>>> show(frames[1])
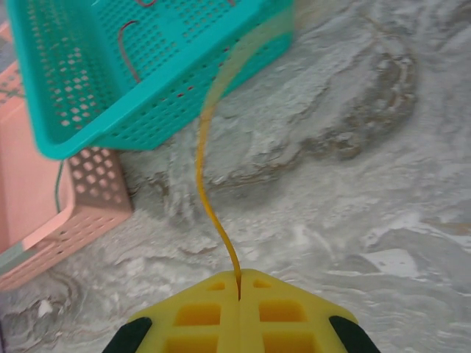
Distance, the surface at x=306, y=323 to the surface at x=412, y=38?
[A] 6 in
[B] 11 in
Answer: [B]
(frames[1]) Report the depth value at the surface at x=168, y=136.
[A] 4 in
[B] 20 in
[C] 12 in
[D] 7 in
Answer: [C]
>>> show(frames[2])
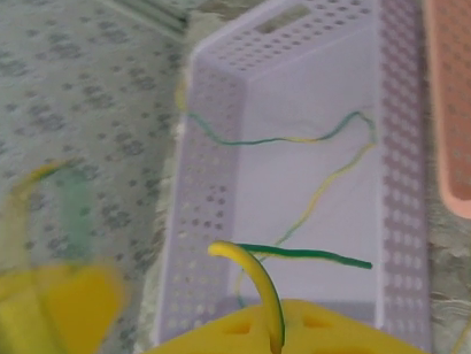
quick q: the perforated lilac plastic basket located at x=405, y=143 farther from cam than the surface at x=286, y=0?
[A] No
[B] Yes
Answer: [A]
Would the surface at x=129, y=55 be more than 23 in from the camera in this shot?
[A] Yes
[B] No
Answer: [A]
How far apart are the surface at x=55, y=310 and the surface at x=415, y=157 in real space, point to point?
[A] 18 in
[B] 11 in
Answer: [B]
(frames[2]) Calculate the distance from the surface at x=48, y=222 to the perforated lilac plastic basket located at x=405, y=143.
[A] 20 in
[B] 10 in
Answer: [A]
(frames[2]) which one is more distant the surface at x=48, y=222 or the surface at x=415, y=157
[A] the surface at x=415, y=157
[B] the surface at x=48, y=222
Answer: [B]
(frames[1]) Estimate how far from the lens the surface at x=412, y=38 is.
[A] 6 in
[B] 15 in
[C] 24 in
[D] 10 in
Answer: [D]
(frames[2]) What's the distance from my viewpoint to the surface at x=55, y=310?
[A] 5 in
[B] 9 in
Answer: [A]
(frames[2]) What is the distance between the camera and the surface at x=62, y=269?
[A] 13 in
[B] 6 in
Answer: [B]
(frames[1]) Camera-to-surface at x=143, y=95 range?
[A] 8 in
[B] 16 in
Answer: [A]
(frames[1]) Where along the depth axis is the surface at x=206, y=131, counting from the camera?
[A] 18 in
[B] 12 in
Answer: [B]
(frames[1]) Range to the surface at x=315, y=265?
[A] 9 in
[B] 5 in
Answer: [A]
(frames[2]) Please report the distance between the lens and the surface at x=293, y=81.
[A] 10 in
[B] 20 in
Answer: [B]
